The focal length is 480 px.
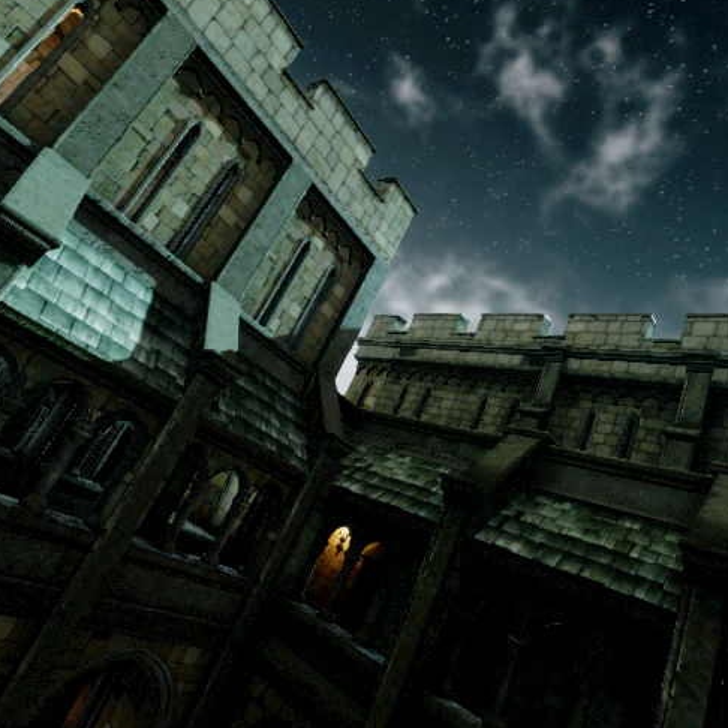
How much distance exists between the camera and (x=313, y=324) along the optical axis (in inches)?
460

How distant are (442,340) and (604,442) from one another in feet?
21.6

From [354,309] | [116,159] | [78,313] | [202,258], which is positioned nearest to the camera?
[78,313]

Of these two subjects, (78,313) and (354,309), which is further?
(354,309)

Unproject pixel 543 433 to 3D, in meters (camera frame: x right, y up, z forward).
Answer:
(3.46, -1.36, 9.13)

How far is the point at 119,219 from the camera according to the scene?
329 inches

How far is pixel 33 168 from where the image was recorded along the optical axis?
23.1ft

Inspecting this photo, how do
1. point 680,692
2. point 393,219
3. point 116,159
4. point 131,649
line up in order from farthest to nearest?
point 393,219
point 116,159
point 131,649
point 680,692

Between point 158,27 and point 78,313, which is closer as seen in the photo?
point 78,313

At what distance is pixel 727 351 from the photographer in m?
11.0

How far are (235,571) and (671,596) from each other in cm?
752

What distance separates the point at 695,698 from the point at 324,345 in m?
9.26

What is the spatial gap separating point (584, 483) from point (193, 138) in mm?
9696

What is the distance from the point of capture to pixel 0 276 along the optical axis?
6.17 metres

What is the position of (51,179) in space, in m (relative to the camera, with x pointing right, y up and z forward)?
(-4.54, 2.68, 7.22)

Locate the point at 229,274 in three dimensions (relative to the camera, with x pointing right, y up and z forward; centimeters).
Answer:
(-268, 177, 979)

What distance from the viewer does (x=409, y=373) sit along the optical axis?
1718 centimetres

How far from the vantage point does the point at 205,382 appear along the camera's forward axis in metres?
8.15

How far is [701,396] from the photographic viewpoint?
1079 centimetres

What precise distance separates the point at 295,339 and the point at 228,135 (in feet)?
14.5

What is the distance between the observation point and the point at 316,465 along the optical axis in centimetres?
997

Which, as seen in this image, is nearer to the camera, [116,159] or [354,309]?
[116,159]

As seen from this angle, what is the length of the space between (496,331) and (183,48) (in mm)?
11055
